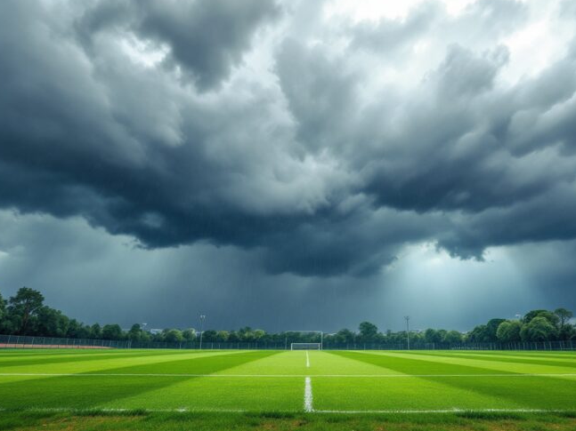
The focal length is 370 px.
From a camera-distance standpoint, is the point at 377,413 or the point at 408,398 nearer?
the point at 377,413

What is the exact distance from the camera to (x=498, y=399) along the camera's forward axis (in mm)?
10395

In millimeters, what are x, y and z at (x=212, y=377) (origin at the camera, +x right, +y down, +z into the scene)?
(-3255, 7047, 16486)

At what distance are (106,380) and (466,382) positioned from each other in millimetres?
14211

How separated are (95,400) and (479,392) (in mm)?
11369

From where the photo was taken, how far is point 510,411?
848 centimetres

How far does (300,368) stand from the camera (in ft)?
70.8

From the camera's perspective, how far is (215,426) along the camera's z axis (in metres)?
7.23

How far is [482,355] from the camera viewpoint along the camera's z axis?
47357 mm

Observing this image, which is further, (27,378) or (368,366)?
(368,366)

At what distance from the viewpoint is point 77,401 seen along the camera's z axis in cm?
1017

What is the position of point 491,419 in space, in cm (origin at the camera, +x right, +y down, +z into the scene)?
(438, 439, 790)

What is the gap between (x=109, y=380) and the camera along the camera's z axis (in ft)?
49.8

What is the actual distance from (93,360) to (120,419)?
2687 centimetres

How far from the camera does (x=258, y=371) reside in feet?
62.7

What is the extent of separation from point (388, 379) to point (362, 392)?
4675 millimetres

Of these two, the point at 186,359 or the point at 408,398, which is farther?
the point at 186,359

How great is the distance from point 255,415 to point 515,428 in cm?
522

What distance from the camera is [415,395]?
1105cm

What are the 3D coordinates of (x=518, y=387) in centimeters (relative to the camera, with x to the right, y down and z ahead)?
(829, 617, 1316)

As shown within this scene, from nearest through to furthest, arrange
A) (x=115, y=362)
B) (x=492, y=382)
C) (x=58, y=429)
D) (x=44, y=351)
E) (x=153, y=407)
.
(x=58, y=429)
(x=153, y=407)
(x=492, y=382)
(x=115, y=362)
(x=44, y=351)

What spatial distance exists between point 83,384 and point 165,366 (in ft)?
33.2

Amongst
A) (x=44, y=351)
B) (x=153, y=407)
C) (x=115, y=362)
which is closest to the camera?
(x=153, y=407)
